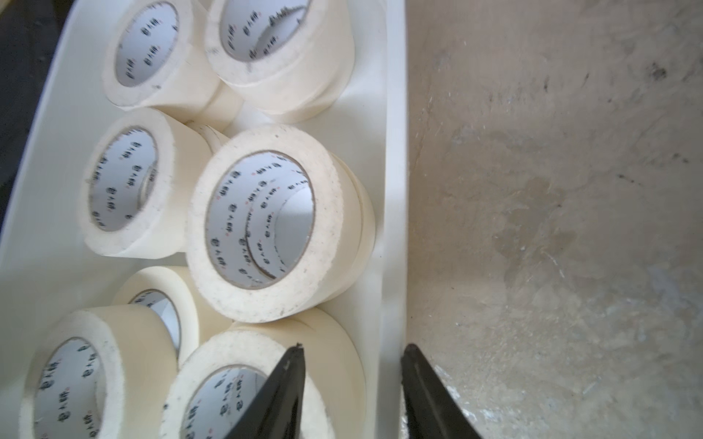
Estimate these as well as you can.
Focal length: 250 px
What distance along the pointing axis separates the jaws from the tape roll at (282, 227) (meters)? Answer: It's 0.140 m.
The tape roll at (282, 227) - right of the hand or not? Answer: No
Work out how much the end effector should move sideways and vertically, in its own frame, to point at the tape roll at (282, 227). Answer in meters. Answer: Go 0.065 m to the left and 0.022 m down.
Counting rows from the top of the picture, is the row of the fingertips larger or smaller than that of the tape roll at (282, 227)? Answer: The row number is larger for the fingertips.
